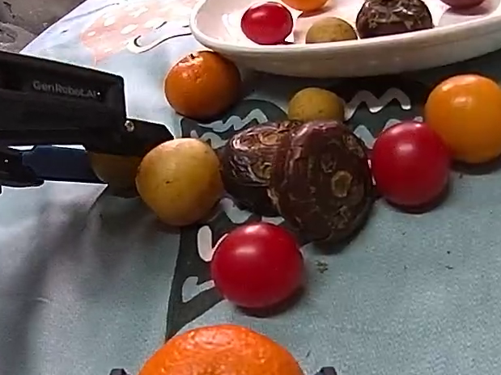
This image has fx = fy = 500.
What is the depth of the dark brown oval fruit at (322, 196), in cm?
17.4
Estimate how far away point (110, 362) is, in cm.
18.1
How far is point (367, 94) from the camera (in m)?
0.234
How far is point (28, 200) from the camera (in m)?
0.302
